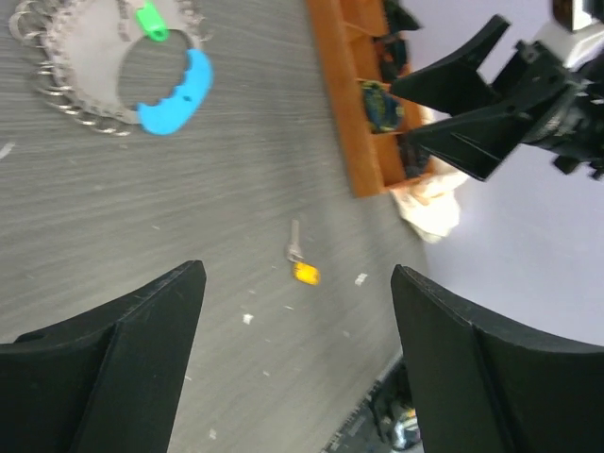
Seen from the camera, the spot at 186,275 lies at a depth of 12.6 cm.
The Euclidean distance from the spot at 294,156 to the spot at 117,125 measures 23.0 cm.
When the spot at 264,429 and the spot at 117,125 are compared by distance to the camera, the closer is the spot at 117,125.
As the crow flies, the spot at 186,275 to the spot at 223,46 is 35.7 cm.
